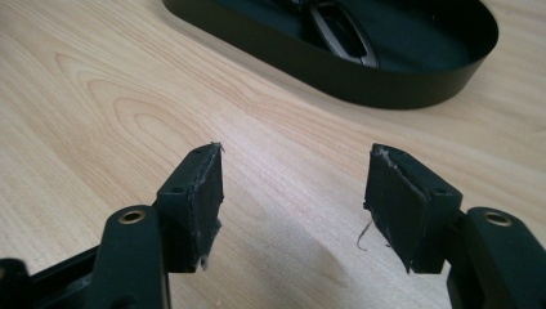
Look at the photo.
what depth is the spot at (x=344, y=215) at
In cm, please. 13.6 cm, roughly.
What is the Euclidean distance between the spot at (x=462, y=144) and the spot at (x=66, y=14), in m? Around 0.323 m.
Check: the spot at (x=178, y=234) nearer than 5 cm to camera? Nope.
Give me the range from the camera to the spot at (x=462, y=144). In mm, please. It's 166 mm away.
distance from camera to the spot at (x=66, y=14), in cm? Around 24.1 cm.
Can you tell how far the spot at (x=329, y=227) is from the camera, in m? Roughly 0.132 m from the viewpoint.
